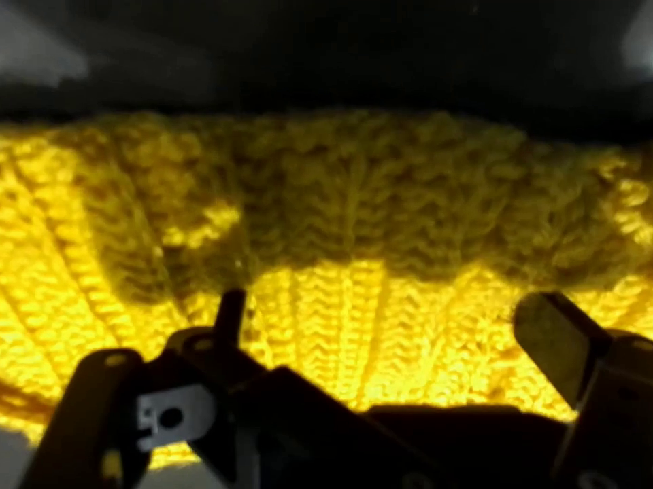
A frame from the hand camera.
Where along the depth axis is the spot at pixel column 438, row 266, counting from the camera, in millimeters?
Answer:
135 mm
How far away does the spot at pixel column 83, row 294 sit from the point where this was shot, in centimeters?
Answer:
13.3 cm
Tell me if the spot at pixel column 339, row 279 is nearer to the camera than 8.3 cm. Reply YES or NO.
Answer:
NO
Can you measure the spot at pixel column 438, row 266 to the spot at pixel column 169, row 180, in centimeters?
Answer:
7.2 cm
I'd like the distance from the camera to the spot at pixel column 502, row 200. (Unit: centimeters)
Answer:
12.3 cm
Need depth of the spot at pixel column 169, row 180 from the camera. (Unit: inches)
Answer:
4.5 in
